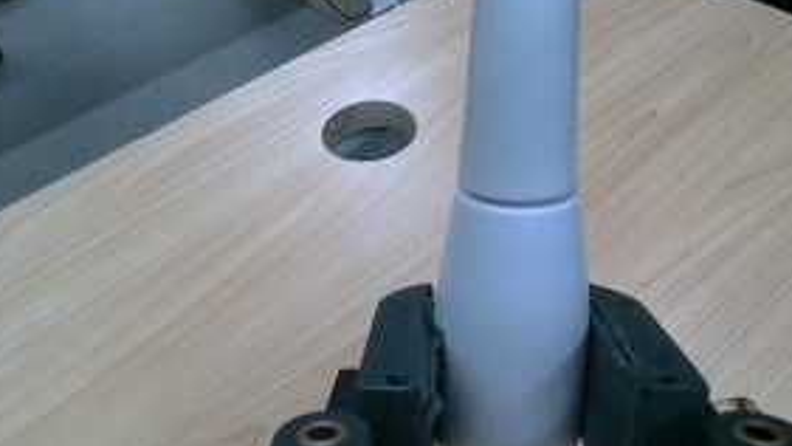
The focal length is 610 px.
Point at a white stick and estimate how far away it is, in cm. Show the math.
Position in the image: (514, 266)
Edge pixels: (438, 300), (587, 303)
Size in the image = √((587 − 438)² + (303 − 300)²) = 149 px
Real size ≈ 2.2 cm
Distance from the camera = focal length × real size / size in the image = 610 × 2.2 / 149 = 9.0 cm
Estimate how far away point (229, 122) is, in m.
0.330
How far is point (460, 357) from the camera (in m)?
0.092
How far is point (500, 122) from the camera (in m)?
0.082
